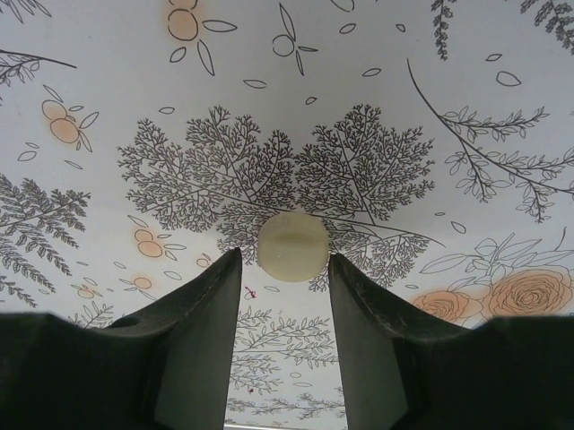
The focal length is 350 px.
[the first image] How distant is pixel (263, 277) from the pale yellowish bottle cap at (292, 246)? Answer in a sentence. Going straight from the pale yellowish bottle cap at (292, 246) to pixel (263, 277) covers 3.9 centimetres.
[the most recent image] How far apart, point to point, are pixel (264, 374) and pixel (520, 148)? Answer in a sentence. The straight-line distance between pixel (264, 374) and pixel (520, 148) is 18.0 centimetres.
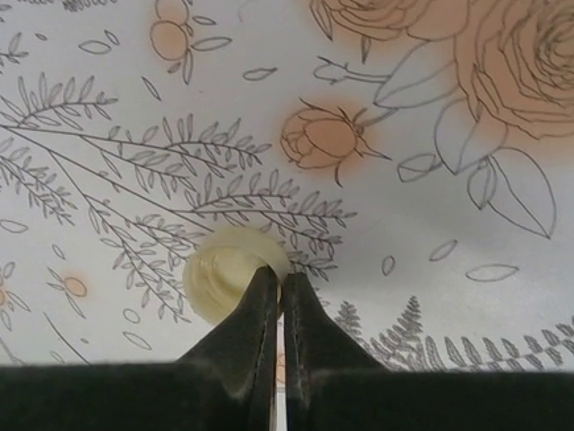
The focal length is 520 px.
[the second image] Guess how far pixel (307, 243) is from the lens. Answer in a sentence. Pixel (307, 243) sits 14.5 centimetres from the camera.
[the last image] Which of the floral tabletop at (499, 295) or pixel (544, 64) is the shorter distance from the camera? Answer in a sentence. From the camera's viewpoint, the closer of the floral tabletop at (499, 295) and pixel (544, 64) is pixel (544, 64).
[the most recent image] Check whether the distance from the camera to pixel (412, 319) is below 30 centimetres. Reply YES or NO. YES.
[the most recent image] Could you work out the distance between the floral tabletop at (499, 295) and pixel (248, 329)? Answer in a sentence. The distance separating the floral tabletop at (499, 295) and pixel (248, 329) is roughly 7.4 centimetres.
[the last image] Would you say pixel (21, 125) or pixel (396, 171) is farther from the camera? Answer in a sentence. As for pixel (21, 125) and pixel (396, 171), the farther away is pixel (21, 125).
